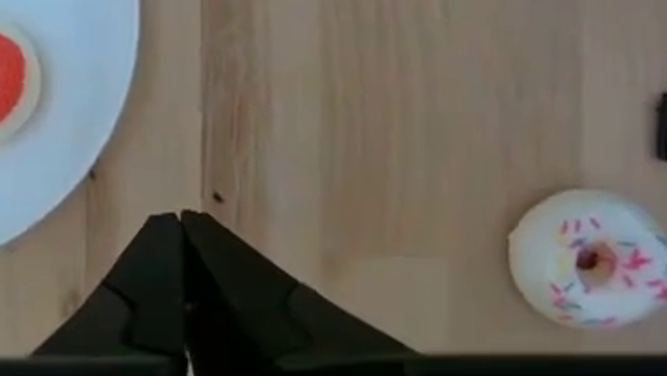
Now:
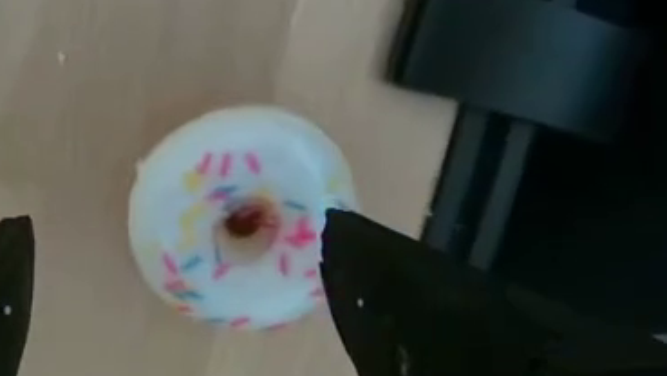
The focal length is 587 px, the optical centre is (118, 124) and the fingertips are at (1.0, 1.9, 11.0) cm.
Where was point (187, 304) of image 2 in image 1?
[568, 313]
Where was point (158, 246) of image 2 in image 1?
[544, 279]
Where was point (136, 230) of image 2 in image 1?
[523, 272]
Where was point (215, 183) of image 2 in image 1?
[573, 237]
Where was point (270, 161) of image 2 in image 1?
[605, 220]
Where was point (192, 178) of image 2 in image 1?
[559, 236]
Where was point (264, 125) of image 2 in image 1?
[595, 199]
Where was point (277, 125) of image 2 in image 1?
[602, 198]
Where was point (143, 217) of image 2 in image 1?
[525, 264]
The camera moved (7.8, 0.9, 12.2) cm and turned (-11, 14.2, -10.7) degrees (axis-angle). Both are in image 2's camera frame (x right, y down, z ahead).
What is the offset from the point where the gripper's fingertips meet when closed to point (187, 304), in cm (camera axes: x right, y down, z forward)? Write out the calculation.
Match in image 1: (568, 313)
Lens distortion: small
Without the rotation = (568, 313) rotated by (11, -14.2, 10.7) degrees = (332, 232)
Parallax in x = 332 - 187 = 145 px
Pixels from centre = 332 - 118 = 214 px
Depth = (focal length * move right - pixels from centre * move ahead) / parallax = (587 * 7.8 - 214 * 12.2) / 145 = (4578.6 - 2610.8) / 145 = 1967.8 / 145 = 13.6 cm
Right of the camera = (x - centre x) * depth / focal length = (187 - 118) * 13.6 / 587 = 1.6 cm
Down from the camera = (y - centre y) * depth / focal length = (304 - 124) * 13.6 / 587 = 4.2 cm
From the fingertips = (right, down, depth) - fingertips = (1.6, 4.2, 13.6) - (1.0, 1.9, 11.0) = (0.6, 2.3, 2.6) cm
If I closed now, would that point be between the fingertips? no
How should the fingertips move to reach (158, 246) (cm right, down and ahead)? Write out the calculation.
Match in image 1: (544, 279)
Lens distortion: small
Without the rotation = (544, 279) rotated by (11, -14.2, 10.7) degrees = (322, 203)
Parallax in x = 322 - 158 = 164 px
Pixels from centre = 322 - 118 = 204 px
Depth = (focal length * move right - pixels from centre * move ahead) / parallax = (587 * 7.8 - 204 * 12.2) / 164 = (4578.6 - 2488.8) / 164 = 2089.8 / 164 = 12.7 cm
Right of the camera = (x - centre x) * depth / focal length = (158 - 118) * 12.7 / 587 = 0.9 cm
Down from the camera = (y - centre y) * depth / focal length = (246 - 124) * 12.7 / 587 = 2.6 cm
From the fingertips = (right, down, depth) - fingertips = (0.9, 2.6, 12.7) - (1.0, 1.9, 11.0) = (-0.1, 0.7, 1.7) cm
If I closed now, would that point be between the fingertips? maybe
